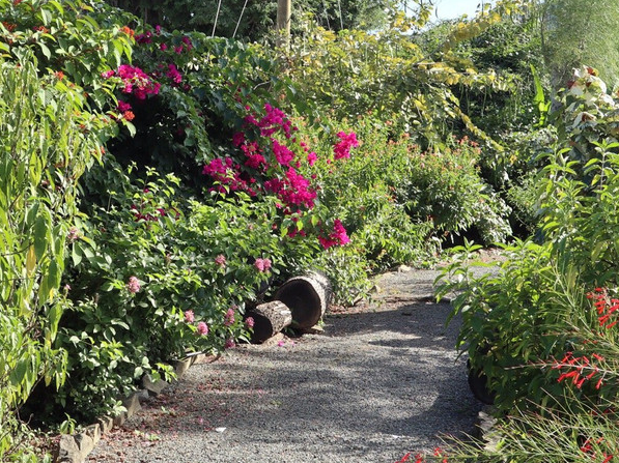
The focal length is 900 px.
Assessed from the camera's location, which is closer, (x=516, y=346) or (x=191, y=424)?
(x=516, y=346)

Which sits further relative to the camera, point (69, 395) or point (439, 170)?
point (439, 170)

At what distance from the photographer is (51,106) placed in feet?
10.8

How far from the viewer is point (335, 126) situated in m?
9.87

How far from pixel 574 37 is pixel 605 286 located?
19.0 metres

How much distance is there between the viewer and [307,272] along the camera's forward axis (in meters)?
8.32

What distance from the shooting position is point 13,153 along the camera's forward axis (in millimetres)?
3126

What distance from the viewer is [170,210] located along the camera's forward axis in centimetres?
610

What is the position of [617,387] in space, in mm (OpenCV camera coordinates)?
(1027, 522, 3108)

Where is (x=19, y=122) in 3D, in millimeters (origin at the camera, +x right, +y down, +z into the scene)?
(-1043, -391, 3188)

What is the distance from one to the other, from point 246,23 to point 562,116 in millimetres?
18351

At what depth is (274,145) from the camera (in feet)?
25.2

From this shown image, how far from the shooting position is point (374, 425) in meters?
5.38

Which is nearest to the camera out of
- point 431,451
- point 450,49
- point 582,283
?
point 582,283

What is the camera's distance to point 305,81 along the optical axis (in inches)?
387

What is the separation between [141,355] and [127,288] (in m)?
0.42

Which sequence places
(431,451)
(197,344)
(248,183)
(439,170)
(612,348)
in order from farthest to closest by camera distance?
1. (439,170)
2. (248,183)
3. (197,344)
4. (431,451)
5. (612,348)

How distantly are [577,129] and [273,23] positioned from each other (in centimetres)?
1749

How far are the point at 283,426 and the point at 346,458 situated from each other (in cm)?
63

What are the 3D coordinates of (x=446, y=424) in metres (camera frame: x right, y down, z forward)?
(0.80, 1.13, 5.42)

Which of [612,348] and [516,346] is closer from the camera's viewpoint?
[612,348]

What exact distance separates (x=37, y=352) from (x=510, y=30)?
19.7 meters

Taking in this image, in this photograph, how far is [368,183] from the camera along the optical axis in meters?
10.7
